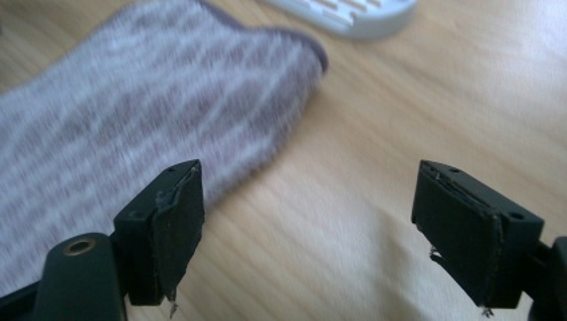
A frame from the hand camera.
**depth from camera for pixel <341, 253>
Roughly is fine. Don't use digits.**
One hundred twenty-two millimetres.

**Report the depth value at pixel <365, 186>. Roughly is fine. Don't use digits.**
One hundred thirty-four millimetres.

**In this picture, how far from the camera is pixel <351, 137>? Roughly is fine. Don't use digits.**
One hundred forty-six millimetres.

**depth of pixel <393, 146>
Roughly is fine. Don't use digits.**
One hundred forty-two millimetres.

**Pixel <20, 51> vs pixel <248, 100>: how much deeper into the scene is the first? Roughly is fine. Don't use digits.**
Sixty-four millimetres.

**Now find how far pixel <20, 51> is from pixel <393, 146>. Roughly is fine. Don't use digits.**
Two hundred fifty millimetres.

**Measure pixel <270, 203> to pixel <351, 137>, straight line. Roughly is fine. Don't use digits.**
Fifty-two millimetres.

